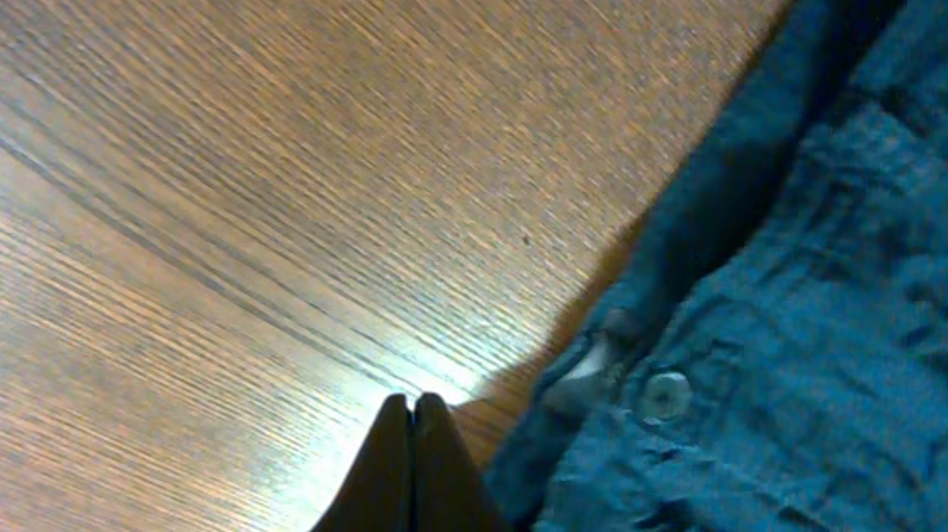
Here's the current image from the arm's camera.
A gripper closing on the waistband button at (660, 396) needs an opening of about 2 cm.
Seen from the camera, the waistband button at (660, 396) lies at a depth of 19 cm.
